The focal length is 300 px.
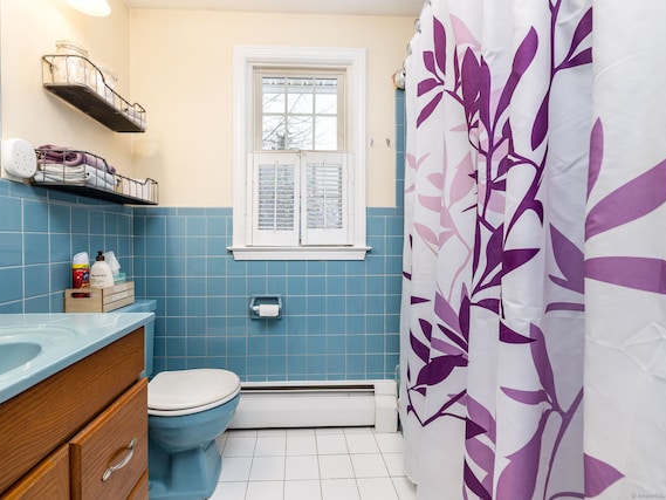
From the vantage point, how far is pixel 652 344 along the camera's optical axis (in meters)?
0.46

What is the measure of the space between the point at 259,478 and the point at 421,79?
5.78 feet

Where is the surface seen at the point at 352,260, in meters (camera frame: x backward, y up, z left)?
(-1.73, -0.06, -0.11)

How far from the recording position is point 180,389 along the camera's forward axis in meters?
1.23

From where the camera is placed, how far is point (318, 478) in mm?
1306

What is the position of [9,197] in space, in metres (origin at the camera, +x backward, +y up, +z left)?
(-0.90, 0.16, 1.01)

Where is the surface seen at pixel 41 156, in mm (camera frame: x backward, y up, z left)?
(-981, 318, 991)

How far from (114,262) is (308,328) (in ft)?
3.30

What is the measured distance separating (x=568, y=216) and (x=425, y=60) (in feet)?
2.66

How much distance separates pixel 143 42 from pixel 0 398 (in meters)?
1.90

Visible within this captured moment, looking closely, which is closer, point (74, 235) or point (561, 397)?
point (561, 397)

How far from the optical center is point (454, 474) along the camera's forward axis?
96 cm

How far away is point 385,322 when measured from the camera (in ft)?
5.75

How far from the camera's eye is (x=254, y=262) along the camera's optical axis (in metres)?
1.67

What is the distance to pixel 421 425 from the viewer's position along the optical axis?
1.11 metres

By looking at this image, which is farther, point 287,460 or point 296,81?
point 296,81

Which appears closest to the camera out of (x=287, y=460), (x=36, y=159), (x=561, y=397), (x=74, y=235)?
(x=561, y=397)

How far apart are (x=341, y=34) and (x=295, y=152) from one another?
709 mm

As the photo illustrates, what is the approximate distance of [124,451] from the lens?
0.65m

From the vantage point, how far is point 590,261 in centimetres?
52

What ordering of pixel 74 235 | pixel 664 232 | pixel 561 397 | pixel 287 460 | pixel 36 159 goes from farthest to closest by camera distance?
pixel 287 460
pixel 74 235
pixel 36 159
pixel 561 397
pixel 664 232

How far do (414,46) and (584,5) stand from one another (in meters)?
0.78
